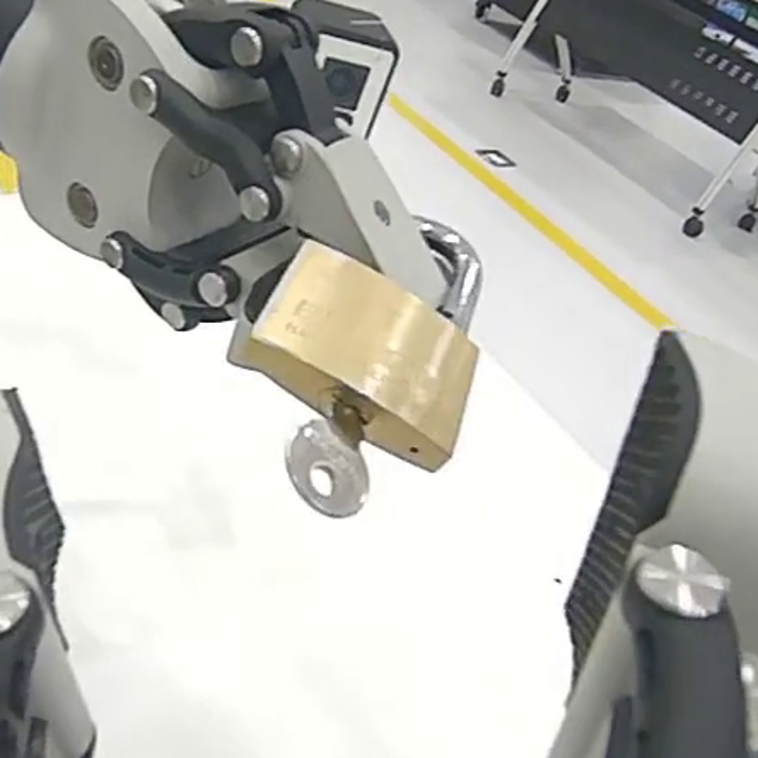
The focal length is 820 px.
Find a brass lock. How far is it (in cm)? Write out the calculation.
Location: (362, 350)
Edge pixels: (274, 294), (462, 423)
Size in pixels = √((462 - 274)² + (423 - 294)²) = 228 px
Physical size ≈ 4.6 cm
Distance = focal length · physical size / size in pixels = 820 · 4.6 / 228 = 16.5 cm
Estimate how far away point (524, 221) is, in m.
2.60
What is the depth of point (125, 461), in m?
0.42
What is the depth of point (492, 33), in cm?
418.4
